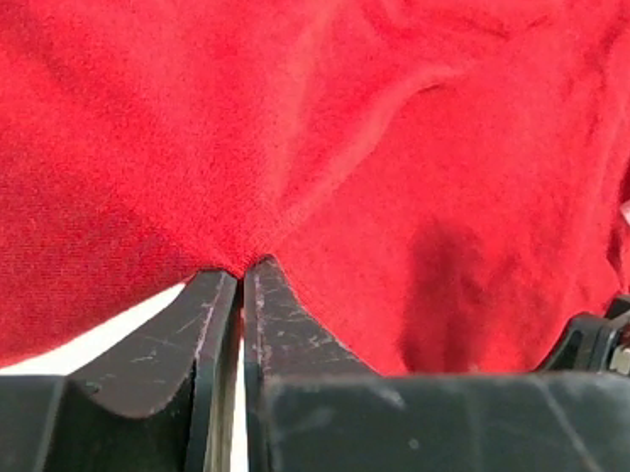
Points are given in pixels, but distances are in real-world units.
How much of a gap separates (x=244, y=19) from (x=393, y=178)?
12.1 cm

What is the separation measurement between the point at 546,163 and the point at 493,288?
0.086m

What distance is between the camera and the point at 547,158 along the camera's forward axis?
1.354ft

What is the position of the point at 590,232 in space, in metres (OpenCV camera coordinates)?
(0.173, -0.003, 0.429)

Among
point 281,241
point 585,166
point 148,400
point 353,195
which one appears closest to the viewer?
point 148,400

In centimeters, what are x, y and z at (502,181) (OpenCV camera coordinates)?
(10.9, -3.2, 39.3)

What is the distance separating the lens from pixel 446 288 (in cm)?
37.2

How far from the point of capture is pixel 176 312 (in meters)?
0.104

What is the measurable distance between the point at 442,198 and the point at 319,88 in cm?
11.2

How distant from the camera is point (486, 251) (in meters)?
0.390

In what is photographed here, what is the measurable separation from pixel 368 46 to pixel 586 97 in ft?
0.609

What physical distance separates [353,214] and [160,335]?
0.223m

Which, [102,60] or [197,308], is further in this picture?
[102,60]

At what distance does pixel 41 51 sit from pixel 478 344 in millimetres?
291

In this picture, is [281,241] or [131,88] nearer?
[131,88]

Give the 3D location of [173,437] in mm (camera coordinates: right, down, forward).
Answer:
(-13, 18, 59)

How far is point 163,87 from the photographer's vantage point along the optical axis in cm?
22.2

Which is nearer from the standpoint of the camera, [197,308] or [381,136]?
[197,308]

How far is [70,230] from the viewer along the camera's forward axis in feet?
0.650

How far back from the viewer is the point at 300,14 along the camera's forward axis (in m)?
0.273

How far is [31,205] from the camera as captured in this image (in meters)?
0.195

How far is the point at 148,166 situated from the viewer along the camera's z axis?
21.4 centimetres

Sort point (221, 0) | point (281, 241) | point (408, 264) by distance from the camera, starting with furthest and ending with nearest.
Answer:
point (408, 264), point (281, 241), point (221, 0)
